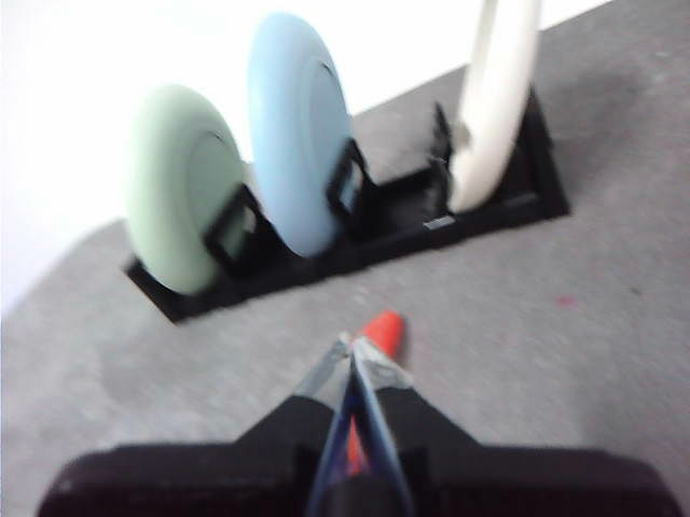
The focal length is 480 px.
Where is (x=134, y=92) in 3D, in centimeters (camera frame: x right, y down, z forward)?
(-36.7, -27.7, 81.8)

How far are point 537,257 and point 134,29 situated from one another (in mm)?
712

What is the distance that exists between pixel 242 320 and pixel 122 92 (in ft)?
1.868

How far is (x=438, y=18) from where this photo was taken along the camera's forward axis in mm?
678

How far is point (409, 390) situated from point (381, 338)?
0.219 meters

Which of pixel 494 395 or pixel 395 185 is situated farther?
pixel 395 185

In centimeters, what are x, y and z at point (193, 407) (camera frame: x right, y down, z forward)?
(-12.8, 12.1, 39.0)

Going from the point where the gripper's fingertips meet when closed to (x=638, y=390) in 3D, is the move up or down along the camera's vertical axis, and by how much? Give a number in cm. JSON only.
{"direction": "down", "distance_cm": 3.8}

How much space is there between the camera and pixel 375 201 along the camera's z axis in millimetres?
490

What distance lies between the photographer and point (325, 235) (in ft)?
1.343

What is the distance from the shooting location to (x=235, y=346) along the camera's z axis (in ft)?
1.411

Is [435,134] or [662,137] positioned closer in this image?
[662,137]

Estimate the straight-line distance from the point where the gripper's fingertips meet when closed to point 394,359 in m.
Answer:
0.199

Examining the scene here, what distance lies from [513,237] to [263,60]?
0.717ft

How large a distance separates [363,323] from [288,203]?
0.352 feet

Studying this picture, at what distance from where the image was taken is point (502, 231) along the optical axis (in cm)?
37.6

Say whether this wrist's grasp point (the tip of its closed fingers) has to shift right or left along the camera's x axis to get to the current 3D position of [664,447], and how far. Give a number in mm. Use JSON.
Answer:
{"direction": "right", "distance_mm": 134}

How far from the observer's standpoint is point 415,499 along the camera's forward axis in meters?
0.066

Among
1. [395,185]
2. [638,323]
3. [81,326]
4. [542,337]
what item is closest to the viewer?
[638,323]

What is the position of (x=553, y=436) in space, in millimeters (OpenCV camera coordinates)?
(96, 87, 235)

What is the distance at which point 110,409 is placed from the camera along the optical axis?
44.8 centimetres

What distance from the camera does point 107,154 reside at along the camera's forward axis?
0.906 m

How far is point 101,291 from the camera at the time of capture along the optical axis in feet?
2.343

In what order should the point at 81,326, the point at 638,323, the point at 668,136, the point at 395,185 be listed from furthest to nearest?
the point at 81,326, the point at 395,185, the point at 668,136, the point at 638,323

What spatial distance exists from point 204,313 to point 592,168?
0.384 metres

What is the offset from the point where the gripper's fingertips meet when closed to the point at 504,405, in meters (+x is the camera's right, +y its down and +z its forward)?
(0.081, 0.054, 0.127)
